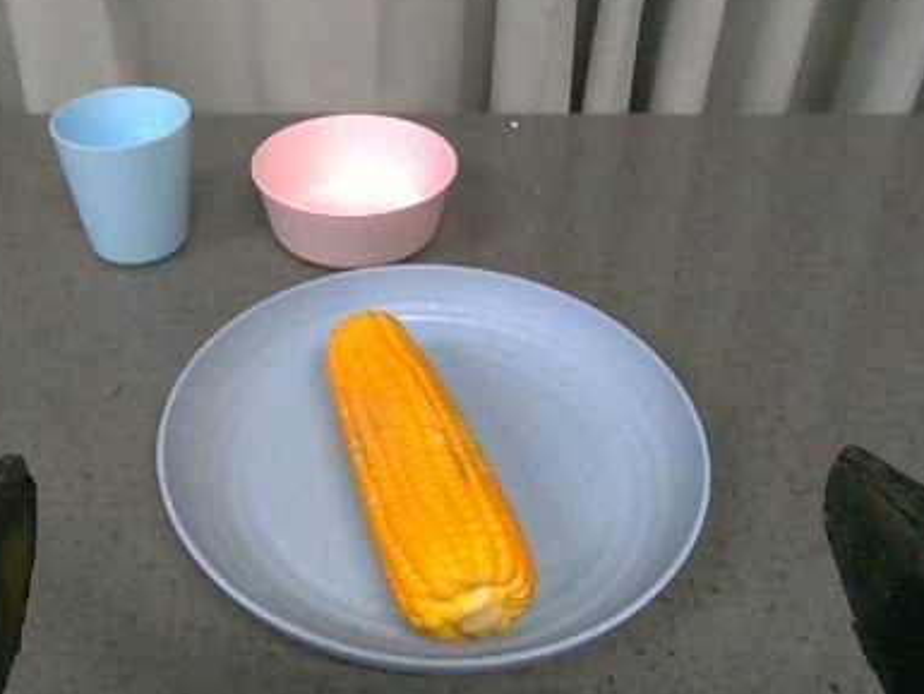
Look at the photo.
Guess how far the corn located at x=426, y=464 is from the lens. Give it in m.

0.362 m

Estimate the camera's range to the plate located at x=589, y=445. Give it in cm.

42.2 cm

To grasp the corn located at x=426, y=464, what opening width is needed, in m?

0.050 m

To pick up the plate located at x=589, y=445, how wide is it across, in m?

0.221 m

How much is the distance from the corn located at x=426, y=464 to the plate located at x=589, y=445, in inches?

3.8 in

